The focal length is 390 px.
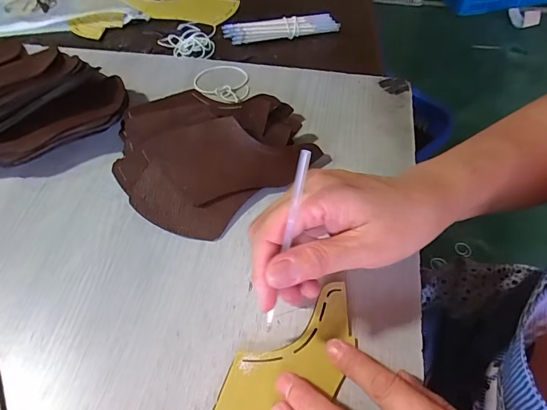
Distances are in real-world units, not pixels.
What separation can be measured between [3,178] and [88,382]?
0.219 m

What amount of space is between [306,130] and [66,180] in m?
0.230

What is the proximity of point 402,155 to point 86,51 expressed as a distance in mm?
394

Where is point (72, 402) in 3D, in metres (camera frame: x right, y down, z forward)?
(-0.125, 0.124, 0.244)

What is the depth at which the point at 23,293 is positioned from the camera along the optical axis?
0.293 meters

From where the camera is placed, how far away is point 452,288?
470mm

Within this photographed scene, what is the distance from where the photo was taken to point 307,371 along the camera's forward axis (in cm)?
24.8

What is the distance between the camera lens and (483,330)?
0.381 metres

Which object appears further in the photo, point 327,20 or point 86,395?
point 327,20

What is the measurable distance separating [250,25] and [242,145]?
227 mm

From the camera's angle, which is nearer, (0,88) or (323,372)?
(323,372)

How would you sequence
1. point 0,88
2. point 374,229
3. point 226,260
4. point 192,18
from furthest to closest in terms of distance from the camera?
point 192,18 → point 0,88 → point 226,260 → point 374,229

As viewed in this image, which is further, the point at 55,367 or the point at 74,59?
the point at 74,59

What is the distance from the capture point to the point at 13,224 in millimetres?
332

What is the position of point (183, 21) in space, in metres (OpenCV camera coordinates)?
(-0.118, -0.245, 0.530)

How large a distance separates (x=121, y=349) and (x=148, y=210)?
10.9 cm

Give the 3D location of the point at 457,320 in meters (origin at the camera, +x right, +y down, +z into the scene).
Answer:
(0.209, 0.131, 0.428)

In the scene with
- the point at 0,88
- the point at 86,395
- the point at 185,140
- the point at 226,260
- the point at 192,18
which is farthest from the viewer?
the point at 192,18

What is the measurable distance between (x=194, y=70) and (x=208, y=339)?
1.048 ft

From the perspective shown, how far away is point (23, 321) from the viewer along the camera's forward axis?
11.01 inches

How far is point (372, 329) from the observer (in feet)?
0.879

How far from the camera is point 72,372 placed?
25.6 centimetres

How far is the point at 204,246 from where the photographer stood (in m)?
0.314
